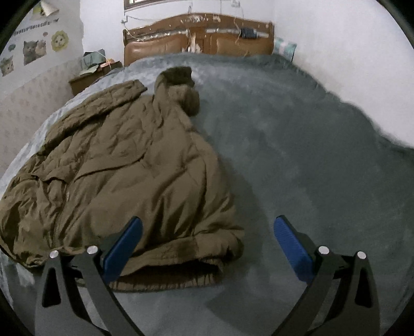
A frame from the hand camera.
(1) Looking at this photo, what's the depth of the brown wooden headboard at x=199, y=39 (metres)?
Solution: 1.322 metres.
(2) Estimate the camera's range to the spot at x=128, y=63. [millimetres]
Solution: 1464 millimetres.
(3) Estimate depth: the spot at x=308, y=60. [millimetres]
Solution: 834 millimetres.
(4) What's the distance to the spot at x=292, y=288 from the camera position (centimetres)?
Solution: 13.6 centimetres.
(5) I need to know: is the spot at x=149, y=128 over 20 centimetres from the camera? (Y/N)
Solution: Y.
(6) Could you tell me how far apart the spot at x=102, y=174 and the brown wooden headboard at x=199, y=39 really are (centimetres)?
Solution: 183.9 centimetres.
